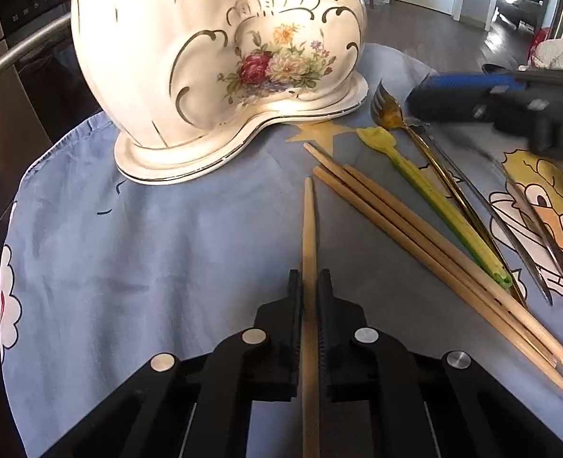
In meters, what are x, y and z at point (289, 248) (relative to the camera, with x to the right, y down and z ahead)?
(0.004, 0.009, 0.142)

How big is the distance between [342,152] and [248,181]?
0.209 feet

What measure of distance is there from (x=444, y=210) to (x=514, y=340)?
0.082 metres

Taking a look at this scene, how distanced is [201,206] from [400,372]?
13.0cm

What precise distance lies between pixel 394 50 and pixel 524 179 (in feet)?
0.689

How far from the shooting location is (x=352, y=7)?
4.82 inches

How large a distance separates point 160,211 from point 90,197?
2.26 inches

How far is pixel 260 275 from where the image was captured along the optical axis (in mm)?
134

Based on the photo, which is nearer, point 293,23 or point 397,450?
point 397,450

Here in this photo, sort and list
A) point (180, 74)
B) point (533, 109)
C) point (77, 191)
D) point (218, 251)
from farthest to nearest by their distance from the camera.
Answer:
1. point (77, 191)
2. point (218, 251)
3. point (180, 74)
4. point (533, 109)

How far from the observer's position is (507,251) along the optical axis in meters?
0.130

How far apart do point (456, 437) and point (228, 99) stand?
0.161 metres

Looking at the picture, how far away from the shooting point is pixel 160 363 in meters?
0.070

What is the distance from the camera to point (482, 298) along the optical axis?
0.375 ft

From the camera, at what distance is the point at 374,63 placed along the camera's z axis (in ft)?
0.832

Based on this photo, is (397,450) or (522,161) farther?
(522,161)

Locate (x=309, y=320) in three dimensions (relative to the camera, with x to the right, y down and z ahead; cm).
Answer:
(1.1, 3.8, 11.9)

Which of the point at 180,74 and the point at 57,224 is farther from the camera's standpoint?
the point at 57,224

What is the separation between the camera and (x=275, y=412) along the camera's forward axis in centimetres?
9.9

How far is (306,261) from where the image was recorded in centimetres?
13.6

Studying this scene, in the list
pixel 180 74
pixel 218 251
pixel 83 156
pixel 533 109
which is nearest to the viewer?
pixel 533 109

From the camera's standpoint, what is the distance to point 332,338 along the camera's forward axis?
8.1 centimetres

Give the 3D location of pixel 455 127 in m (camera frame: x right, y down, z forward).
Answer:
(0.139, -0.081, 0.196)
